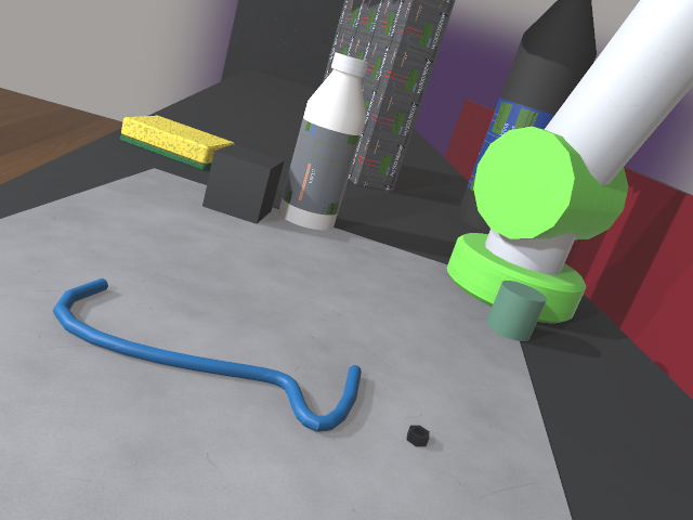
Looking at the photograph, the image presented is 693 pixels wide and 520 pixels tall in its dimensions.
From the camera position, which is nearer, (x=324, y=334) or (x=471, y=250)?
(x=324, y=334)

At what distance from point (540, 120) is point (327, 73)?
1.129 feet

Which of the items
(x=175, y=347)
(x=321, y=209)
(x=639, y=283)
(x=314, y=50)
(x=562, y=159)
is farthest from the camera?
(x=314, y=50)

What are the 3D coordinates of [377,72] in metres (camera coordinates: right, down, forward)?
(0.039, -0.238, 0.770)

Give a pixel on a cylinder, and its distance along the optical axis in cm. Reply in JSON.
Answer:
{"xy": [515, 311], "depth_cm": 43.7}

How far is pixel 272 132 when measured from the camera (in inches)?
38.26

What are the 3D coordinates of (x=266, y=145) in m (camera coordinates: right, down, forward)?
(-0.112, -0.161, 0.859)

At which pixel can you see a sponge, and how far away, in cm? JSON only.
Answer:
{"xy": [172, 140], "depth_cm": 63.2}

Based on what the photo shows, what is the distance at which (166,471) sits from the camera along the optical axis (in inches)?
8.78

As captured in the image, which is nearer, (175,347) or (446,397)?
(175,347)

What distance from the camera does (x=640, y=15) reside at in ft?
1.403

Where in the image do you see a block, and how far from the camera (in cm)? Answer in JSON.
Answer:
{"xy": [243, 183], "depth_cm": 51.0}

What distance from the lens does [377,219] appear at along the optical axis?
0.656 meters

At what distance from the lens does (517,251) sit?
19.72 inches

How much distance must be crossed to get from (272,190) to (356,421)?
29.4 cm

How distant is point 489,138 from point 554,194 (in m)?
0.303

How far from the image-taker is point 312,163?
20.97 inches

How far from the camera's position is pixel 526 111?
0.706 m

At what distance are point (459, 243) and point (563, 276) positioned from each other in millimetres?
91

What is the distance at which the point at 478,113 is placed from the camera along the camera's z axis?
1853 mm
